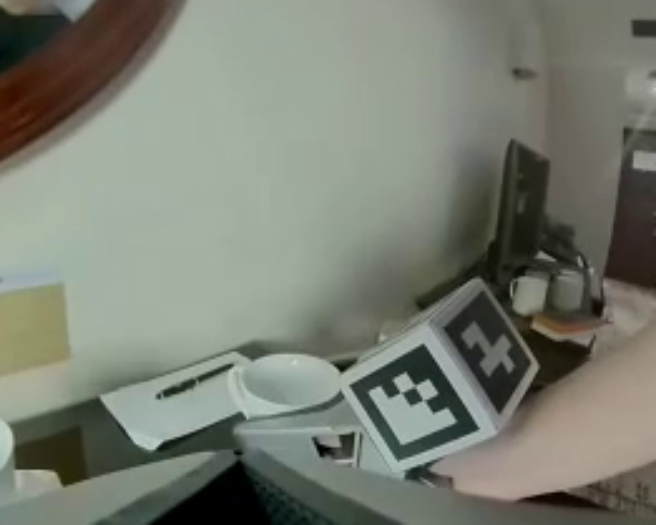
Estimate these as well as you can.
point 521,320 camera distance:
100.7cm
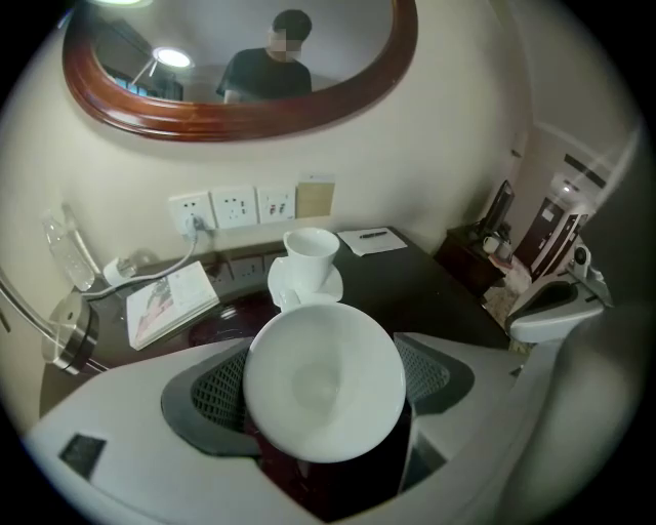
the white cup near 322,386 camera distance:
10.2cm
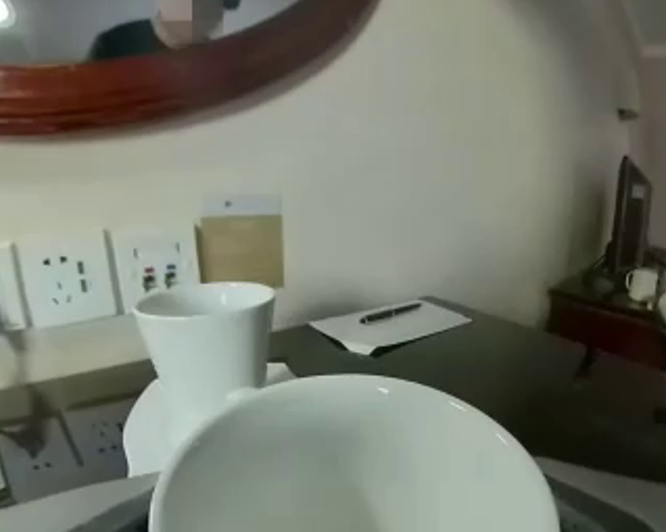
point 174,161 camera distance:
31.9cm
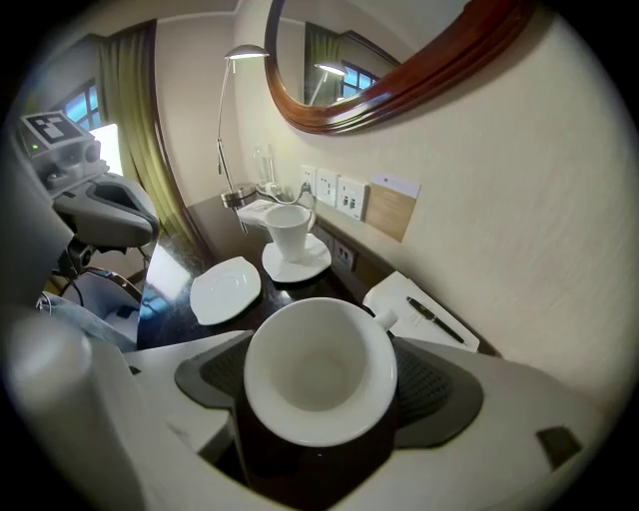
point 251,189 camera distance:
63.7cm
